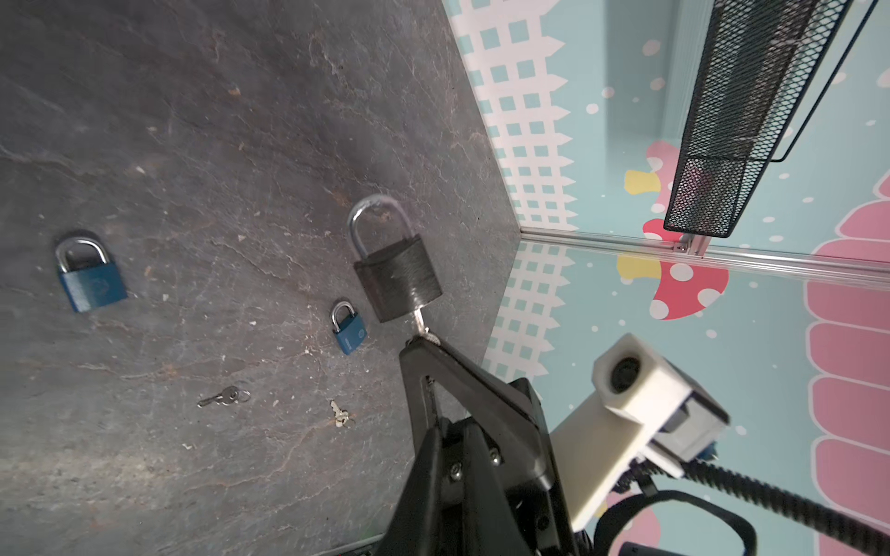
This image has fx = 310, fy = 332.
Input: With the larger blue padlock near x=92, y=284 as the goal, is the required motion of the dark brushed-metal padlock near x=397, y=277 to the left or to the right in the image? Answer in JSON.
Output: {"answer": "left"}
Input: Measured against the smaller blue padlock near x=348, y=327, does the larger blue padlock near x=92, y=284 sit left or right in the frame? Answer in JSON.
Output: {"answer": "left"}
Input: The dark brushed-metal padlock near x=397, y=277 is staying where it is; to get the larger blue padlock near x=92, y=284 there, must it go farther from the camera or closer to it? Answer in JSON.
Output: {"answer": "closer"}
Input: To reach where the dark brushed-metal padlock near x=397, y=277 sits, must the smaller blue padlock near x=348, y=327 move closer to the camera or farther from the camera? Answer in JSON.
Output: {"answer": "closer"}
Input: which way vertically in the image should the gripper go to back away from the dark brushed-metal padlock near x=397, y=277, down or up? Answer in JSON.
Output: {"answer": "down"}
